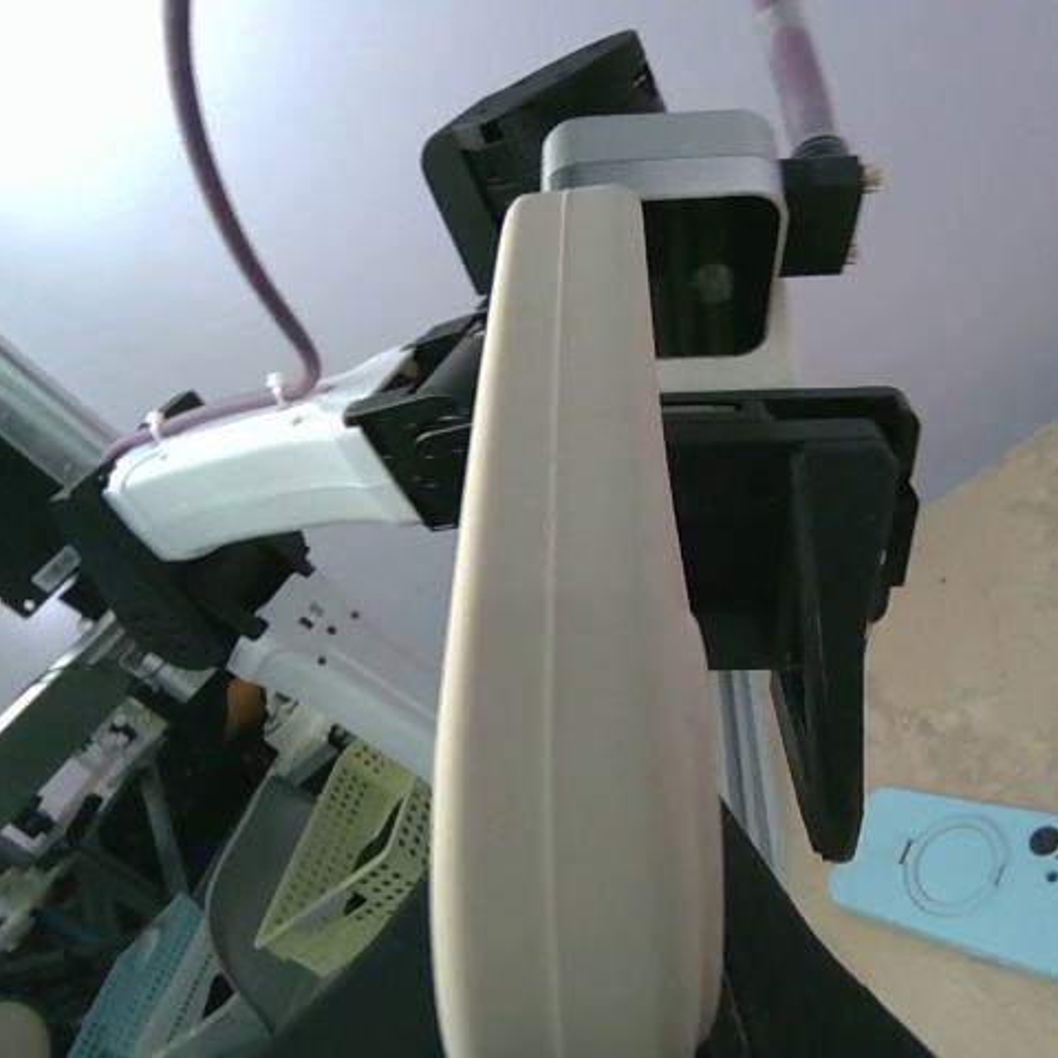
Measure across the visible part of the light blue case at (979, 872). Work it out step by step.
Physical size ≈ 7.5 cm
Endpoints: (957, 946), (1000, 805)
Apparent size = √((1000 − 957)² + (946 − 805)²) = 147 px
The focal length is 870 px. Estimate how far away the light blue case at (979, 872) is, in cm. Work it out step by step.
Depth = focal length × physical size / apparent size = 870 × 7.5 / 147 = 44.4 cm
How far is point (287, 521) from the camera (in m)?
0.382
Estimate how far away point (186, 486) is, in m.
0.393
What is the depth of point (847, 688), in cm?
15.5
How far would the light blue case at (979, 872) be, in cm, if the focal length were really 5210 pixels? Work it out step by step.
Depth = focal length × physical size / apparent size = 5210 × 7.5 / 147 = 265.8 cm
